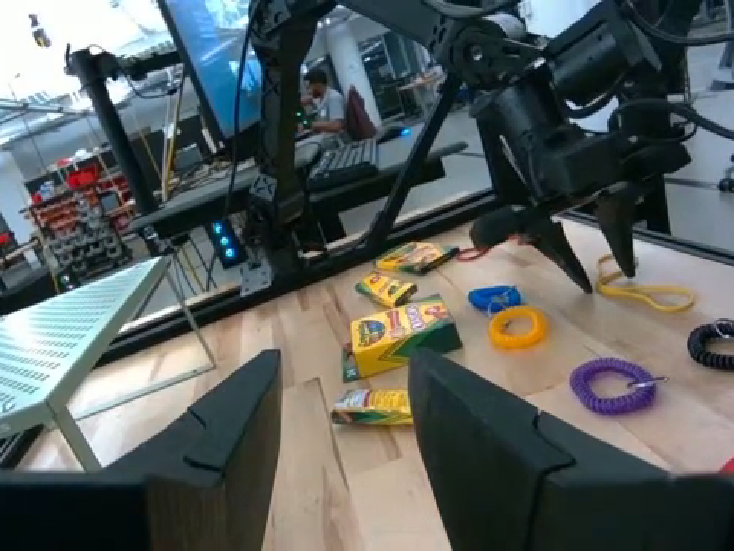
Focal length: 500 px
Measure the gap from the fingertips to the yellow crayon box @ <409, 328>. The fingertips are 0.363 m from the yellow crayon box @ <409, 328>.
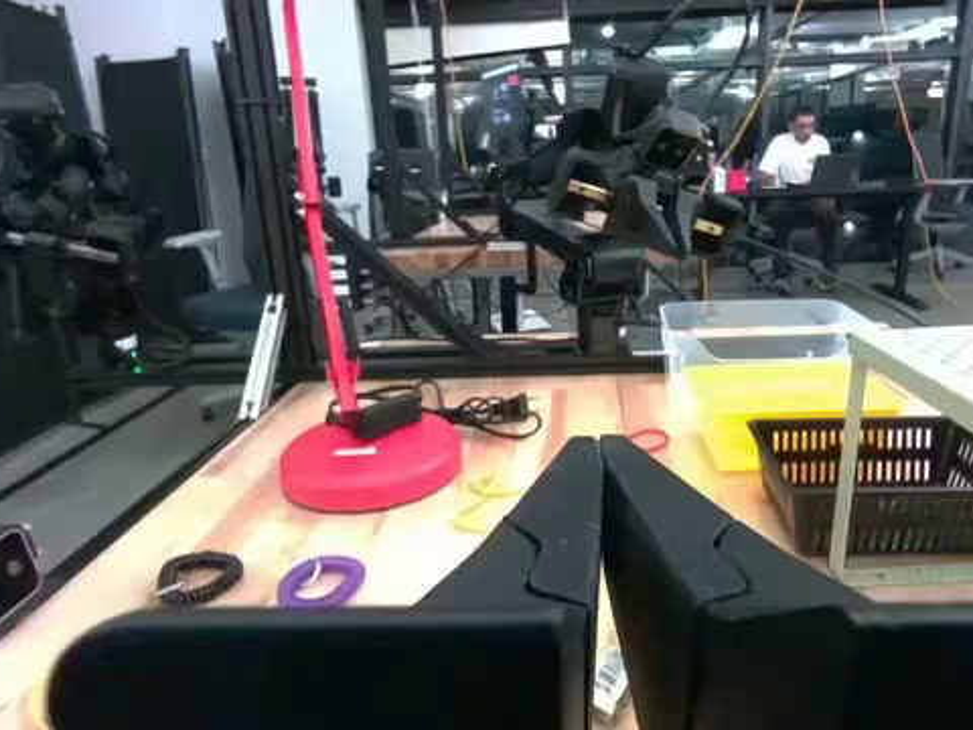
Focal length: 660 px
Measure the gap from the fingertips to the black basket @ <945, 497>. The fingertips are 0.365 m from the black basket @ <945, 497>.
